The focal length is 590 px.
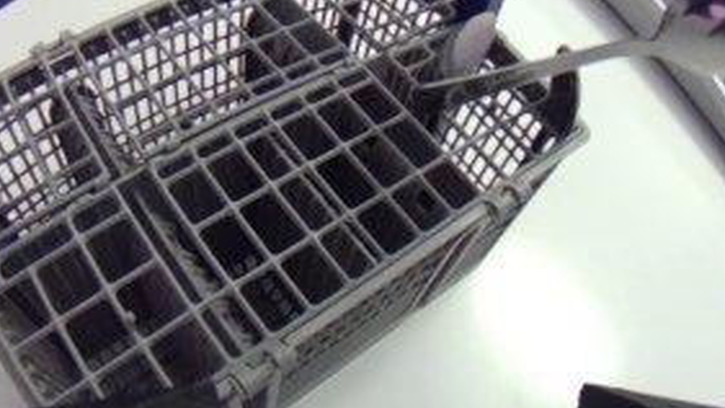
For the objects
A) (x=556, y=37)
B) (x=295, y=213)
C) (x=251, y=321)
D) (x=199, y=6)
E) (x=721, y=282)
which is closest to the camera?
(x=251, y=321)

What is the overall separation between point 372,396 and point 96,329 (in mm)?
152

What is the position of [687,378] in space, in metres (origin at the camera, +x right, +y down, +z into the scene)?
(0.198, 0.104, 0.306)

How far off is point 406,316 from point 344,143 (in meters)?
0.125

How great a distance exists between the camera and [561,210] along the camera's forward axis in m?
0.353

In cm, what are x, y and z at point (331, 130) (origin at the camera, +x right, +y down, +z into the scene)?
(-1.1, -2.5, 19.7)

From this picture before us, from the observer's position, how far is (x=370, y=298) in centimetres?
18.0

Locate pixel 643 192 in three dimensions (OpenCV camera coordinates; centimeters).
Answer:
(19.7, -1.1, 37.8)

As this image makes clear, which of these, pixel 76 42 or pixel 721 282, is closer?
pixel 76 42

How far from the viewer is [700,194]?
0.390 metres

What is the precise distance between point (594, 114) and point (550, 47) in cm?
7.0

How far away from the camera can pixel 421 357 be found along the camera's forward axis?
0.940ft

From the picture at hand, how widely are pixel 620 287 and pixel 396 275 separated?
217 millimetres

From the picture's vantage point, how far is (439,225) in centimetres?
18.4

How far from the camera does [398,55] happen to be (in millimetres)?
223

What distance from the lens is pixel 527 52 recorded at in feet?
1.409

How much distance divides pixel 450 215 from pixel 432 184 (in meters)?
0.016

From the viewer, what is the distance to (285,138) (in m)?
0.193

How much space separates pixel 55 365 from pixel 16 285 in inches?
1.02

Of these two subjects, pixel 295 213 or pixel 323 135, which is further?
pixel 323 135

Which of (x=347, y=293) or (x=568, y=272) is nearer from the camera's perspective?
(x=347, y=293)

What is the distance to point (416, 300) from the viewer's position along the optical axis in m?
0.272

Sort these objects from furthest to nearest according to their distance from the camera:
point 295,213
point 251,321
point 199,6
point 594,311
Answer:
point 594,311
point 199,6
point 295,213
point 251,321
